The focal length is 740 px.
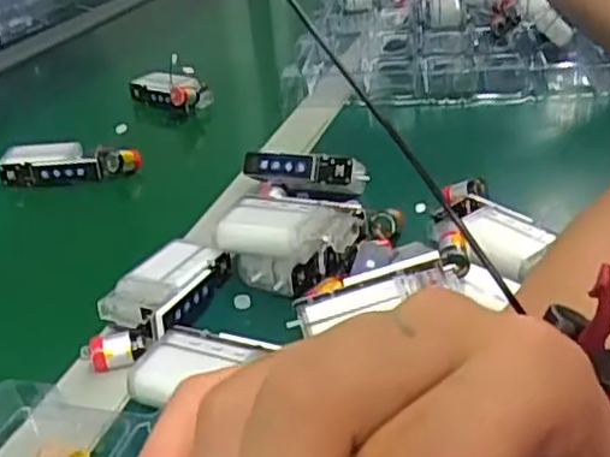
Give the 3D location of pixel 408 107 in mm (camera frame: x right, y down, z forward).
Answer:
(88, -103, 628)

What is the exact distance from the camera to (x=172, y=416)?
169 millimetres

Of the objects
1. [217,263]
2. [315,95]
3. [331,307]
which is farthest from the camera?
[315,95]

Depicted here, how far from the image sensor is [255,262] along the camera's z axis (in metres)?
0.412

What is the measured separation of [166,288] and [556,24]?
463mm

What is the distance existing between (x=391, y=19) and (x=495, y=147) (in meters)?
0.289

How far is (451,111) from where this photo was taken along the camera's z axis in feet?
2.034

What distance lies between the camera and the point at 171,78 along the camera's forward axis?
0.713m

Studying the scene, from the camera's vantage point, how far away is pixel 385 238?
436 millimetres

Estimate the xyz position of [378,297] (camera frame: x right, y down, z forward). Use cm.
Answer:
(3.5, 3.3, 34.9)

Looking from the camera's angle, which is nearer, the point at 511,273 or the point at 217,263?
the point at 511,273

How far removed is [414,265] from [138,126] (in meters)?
0.456

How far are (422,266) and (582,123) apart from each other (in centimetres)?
33.0

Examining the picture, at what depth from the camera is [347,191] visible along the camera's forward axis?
0.499 metres

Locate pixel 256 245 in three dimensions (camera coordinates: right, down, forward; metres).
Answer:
(-0.026, 0.010, 0.402)

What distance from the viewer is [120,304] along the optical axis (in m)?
0.379

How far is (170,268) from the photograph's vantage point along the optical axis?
0.409m

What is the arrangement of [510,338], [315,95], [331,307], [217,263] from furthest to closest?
[315,95], [217,263], [331,307], [510,338]

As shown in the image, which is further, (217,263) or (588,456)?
(217,263)

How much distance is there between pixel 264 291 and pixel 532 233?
0.501 feet

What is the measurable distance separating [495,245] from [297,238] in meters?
0.107

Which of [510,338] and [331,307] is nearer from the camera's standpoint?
[510,338]

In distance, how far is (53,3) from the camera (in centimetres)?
109.0
